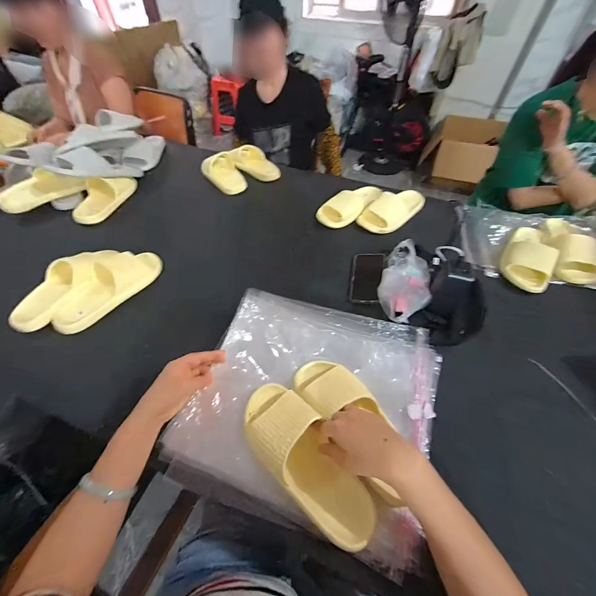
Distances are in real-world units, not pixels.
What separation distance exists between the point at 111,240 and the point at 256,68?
3.319ft

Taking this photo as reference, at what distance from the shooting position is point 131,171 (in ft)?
3.104

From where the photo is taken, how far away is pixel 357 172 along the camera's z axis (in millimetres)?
2570

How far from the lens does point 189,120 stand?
1.605 m

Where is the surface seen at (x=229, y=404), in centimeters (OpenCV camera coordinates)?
(-11.5, 17.9, 45.0)

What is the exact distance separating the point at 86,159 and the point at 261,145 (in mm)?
688

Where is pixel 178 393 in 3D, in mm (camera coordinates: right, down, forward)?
(-190, 152, 428)

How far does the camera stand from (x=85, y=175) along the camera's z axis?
33.92 inches

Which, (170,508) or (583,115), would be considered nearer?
(583,115)

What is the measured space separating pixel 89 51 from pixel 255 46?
74.6 cm

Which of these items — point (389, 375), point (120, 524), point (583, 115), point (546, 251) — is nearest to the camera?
point (120, 524)

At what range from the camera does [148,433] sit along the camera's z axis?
0.391m

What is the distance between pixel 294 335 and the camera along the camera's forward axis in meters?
0.525

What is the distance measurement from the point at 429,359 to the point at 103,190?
1014 mm

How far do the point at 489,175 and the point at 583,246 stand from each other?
1.595 feet

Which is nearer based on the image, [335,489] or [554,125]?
[335,489]

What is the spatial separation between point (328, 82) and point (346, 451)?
1.627 metres

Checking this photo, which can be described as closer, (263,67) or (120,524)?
(120,524)

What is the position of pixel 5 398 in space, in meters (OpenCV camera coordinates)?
(-0.754, 0.258, 0.691)

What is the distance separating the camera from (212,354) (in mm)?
473

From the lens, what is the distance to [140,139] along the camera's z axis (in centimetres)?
101.5

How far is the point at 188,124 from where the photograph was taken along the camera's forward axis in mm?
1623

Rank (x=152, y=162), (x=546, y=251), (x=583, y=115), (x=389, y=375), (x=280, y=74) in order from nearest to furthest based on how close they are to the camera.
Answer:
1. (x=389, y=375)
2. (x=546, y=251)
3. (x=583, y=115)
4. (x=152, y=162)
5. (x=280, y=74)
